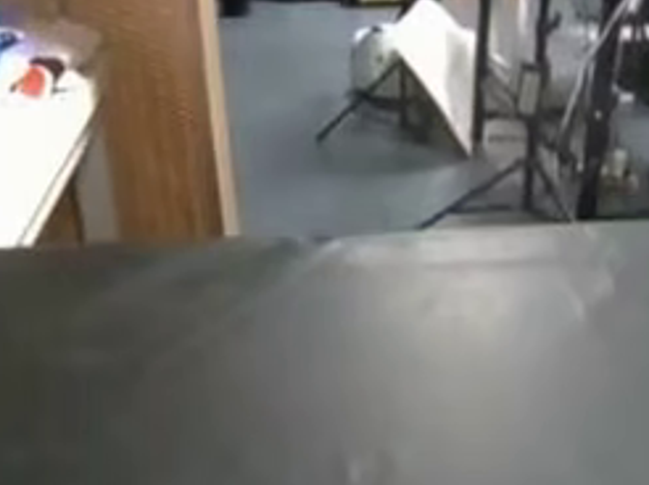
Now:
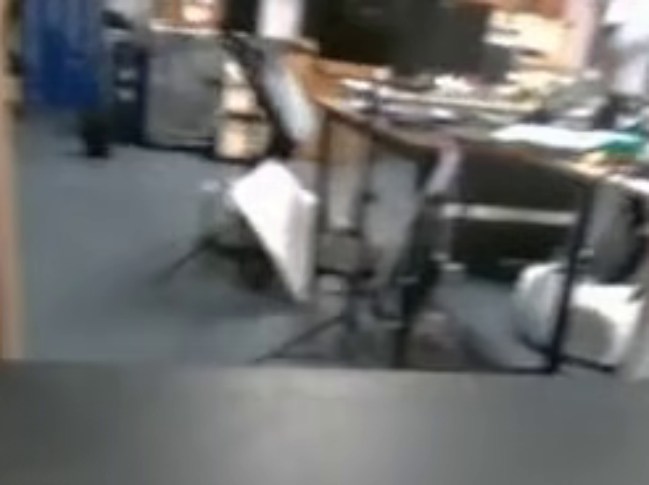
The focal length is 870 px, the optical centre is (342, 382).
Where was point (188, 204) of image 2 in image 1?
[338, 55]
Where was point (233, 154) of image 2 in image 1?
out of view
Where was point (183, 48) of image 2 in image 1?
out of view
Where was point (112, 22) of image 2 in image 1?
out of view
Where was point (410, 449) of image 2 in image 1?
out of view
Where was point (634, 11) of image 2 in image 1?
out of view
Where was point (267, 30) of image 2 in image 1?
out of view
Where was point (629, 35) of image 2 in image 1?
out of view
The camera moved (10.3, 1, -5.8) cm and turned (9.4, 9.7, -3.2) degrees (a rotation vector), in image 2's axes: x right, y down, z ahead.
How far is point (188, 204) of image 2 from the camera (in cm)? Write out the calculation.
In image 1: (338, 55)
Lens distortion: small
With the camera's turn undone = (338, 55) rotated by (-9.4, -9.7, 3.2) degrees = (206, 203)
Disparity in x = 206 - 188 = 18 px
Pixels from centre = 206 - 342 = -136 px
Depth = (focal length × move right - pixels from centre × move ahead) / disparity = (870 × 10.3 - (-136) × (-5.8)) / 18 = (8961 - 788.8) / 18 = 8172.2 / 18 = 454.0 cm
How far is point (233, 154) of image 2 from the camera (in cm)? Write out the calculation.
In image 1: out of view, so can't triangulate
Depth ≈ 587.9 cm
